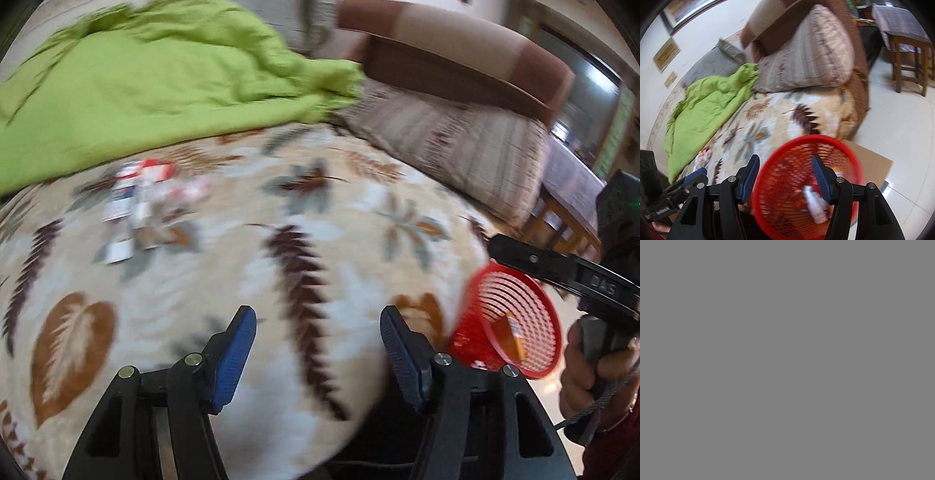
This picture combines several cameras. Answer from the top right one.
<question>From the viewpoint of this shot, is the leaf-patterned blanket at (768, 118) under 0.3 m away? Reply YES or NO.</question>
<answer>NO</answer>
<question>From the viewpoint of this shot, is the green cloth at (709, 103) under 0.53 m away? Reply YES or NO.</question>
<answer>NO</answer>
<question>From the viewpoint of this shot, is pixel (879, 161) under 0.53 m away? Reply YES or NO.</question>
<answer>YES</answer>
<question>From the viewpoint of this shot, is the striped pillow at (806, 60) under 0.6 m away? Reply YES or NO.</question>
<answer>YES</answer>
<question>From the viewpoint of this shot, is pixel (721, 101) under 0.33 m away? Reply YES or NO.</question>
<answer>NO</answer>
